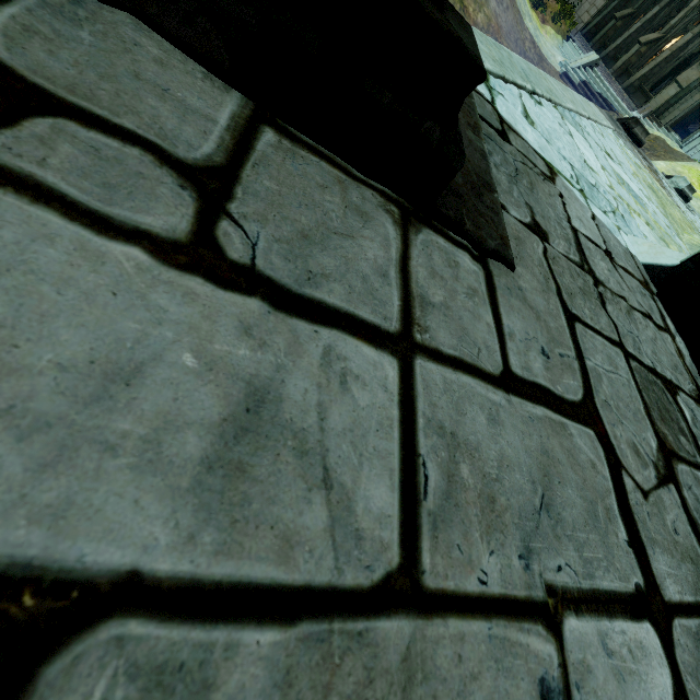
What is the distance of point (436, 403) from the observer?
901mm

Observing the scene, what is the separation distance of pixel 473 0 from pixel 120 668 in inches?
730

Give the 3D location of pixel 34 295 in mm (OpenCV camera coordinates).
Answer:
(-466, -80, 517)

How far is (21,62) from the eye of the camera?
670mm

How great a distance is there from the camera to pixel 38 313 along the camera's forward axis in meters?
0.51

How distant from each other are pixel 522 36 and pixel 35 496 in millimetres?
22469

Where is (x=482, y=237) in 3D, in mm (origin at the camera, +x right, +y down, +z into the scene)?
(536, -452, 1412)

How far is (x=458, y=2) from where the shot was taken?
12039mm

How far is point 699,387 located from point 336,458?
2989 mm

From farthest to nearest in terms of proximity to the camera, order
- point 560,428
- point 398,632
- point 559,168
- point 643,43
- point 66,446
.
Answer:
point 643,43
point 559,168
point 560,428
point 398,632
point 66,446

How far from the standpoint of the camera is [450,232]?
1354mm

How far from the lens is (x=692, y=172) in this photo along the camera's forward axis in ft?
51.0

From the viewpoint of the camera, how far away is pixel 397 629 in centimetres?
60

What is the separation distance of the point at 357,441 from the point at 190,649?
0.40 m

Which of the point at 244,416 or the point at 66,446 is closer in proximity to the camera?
the point at 66,446

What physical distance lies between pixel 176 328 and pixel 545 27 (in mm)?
27292

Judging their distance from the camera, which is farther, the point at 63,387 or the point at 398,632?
the point at 398,632

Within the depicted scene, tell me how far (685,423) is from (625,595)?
1430mm

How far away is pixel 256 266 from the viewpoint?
0.77m

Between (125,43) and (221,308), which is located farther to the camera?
(125,43)

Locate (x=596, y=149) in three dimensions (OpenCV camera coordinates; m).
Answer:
(3.45, -2.81, 4.89)

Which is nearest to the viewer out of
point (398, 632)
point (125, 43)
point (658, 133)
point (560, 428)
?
point (398, 632)

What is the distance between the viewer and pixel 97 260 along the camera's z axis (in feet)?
1.96
